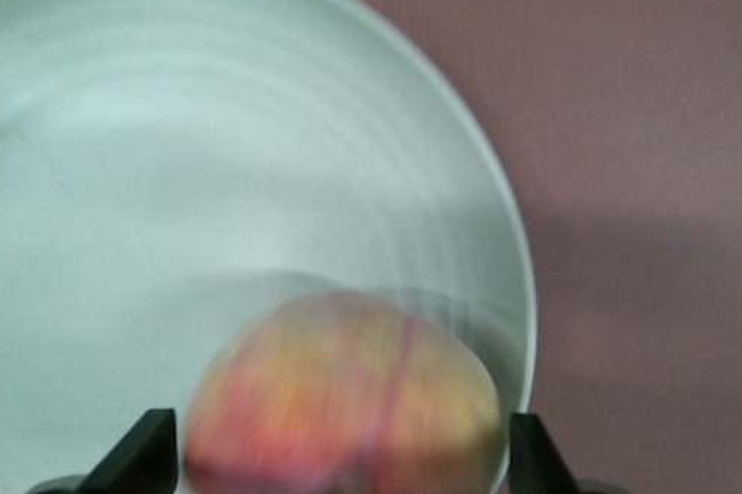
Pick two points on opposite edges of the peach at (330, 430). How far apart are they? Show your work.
Actual size ≈ 7.6 cm
Edge pixels: (187, 430), (501, 430)
Size in pixels = 501 - 187 = 314 px
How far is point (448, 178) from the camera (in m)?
0.177
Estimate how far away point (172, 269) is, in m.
0.186
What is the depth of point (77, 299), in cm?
18.6
